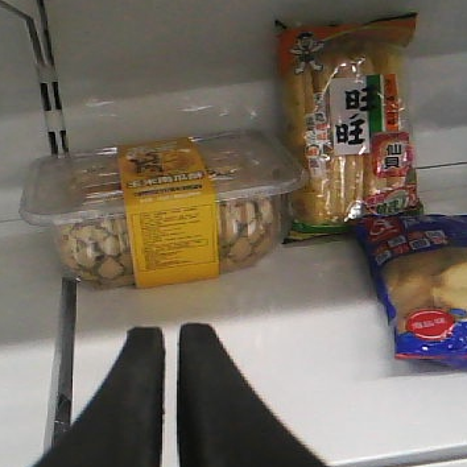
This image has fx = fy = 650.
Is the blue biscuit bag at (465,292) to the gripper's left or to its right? Right.
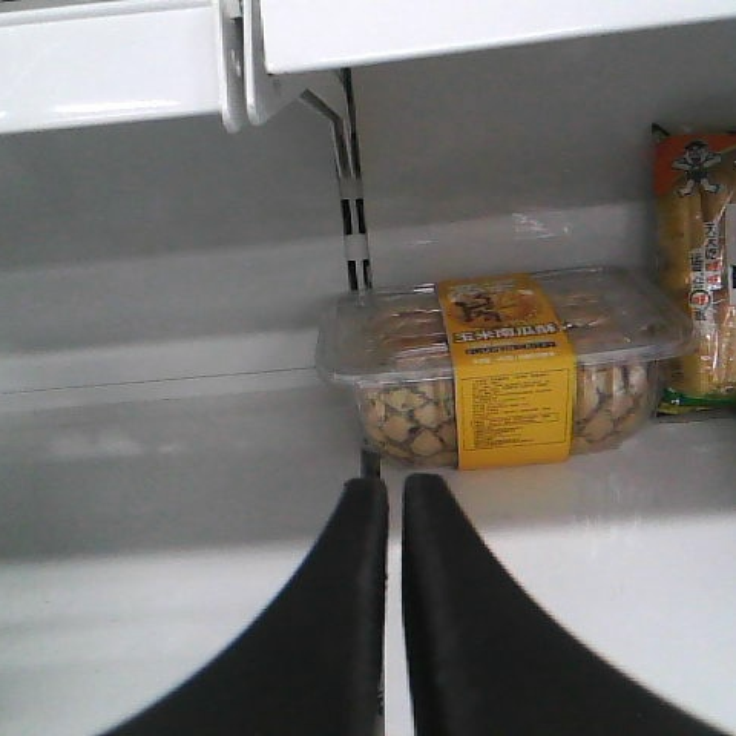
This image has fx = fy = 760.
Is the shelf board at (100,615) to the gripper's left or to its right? Left.
